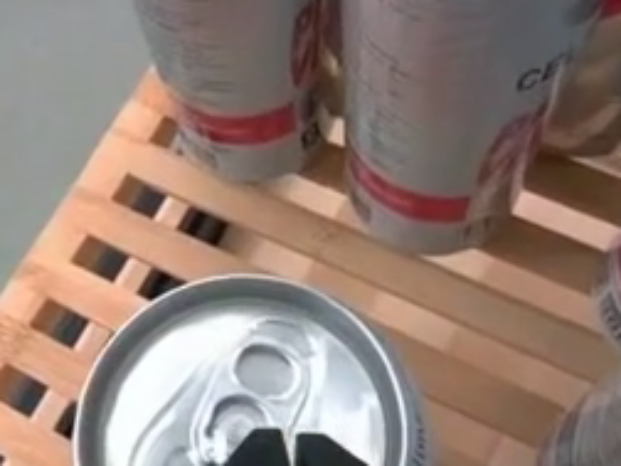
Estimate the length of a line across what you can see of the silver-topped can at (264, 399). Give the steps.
Actual size ≈ 5.6 cm
Edge pixels: (73, 450), (397, 365)
Size in the image = √((397 - 73)² + (450 - 365)²) = 335 px
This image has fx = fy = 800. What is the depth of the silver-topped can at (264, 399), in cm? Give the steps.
Distance = focal length × actual size / size in the image = 800 × 5.6 / 335 = 13.4 cm
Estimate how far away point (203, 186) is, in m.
0.284
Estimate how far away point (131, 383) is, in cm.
13.6
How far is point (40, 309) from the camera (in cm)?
27.8
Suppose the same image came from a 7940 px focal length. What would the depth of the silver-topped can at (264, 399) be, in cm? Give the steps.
Distance = focal length × actual size / size in the image = 7940 × 5.6 / 335 = 132.7 cm
